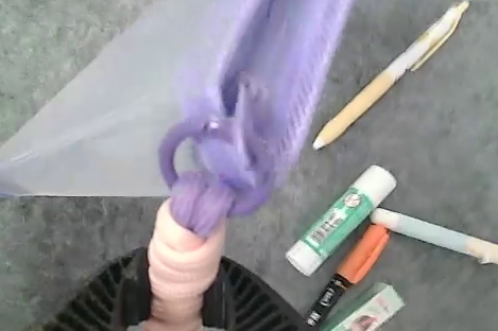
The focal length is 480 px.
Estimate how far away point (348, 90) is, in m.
0.321
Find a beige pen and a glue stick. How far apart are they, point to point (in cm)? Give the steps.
Beige pen: at (393, 72), depth ≈ 31.7 cm
Glue stick: at (340, 218), depth ≈ 29.8 cm
Offset across the image ≈ 10.3 cm
Depth offset = 31.7 − 29.8 = 1.9 cm
Straight-line distance = √(offset across the image² + depth offset²) = √(10.3² + 1.9²) = 10.5 cm
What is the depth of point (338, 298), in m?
0.299
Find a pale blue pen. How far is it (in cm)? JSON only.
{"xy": [457, 243], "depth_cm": 31.0}
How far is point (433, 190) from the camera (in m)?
0.319
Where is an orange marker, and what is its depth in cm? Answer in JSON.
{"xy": [349, 273], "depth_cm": 30.0}
